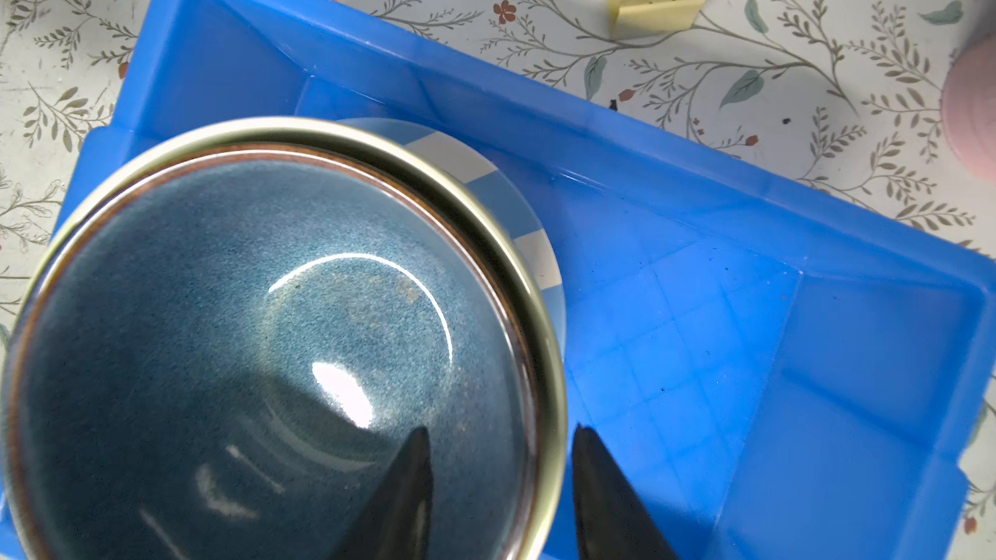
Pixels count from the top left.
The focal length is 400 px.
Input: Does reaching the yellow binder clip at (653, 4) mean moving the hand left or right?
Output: right
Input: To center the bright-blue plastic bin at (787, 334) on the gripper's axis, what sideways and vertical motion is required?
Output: 17.6 cm right and 7.9 cm down
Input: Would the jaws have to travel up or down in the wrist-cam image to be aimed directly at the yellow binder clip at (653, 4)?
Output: up
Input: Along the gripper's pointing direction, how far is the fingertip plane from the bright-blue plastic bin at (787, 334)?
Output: ~12.6 cm
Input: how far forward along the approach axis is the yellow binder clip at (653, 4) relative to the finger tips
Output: ~19.9 cm
